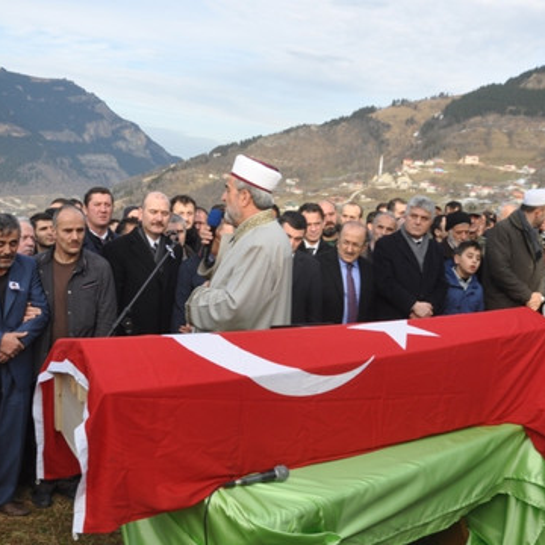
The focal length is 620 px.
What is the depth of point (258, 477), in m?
2.680
